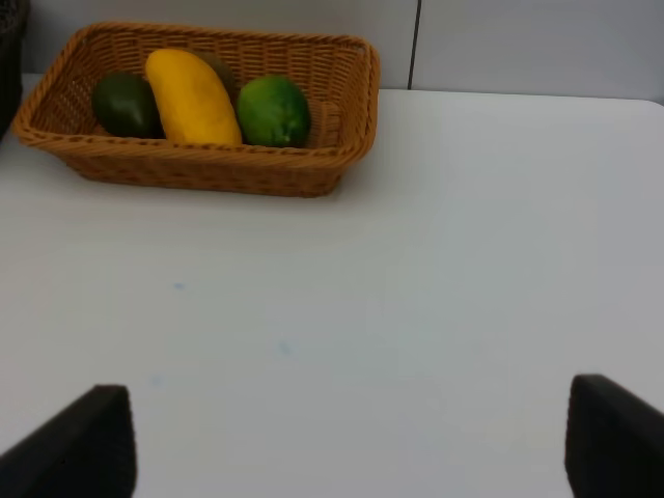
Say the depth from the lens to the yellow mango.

The camera is 516 mm from the yellow mango.

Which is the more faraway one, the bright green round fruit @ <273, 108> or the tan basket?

The tan basket is further.

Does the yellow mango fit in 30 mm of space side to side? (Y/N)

N

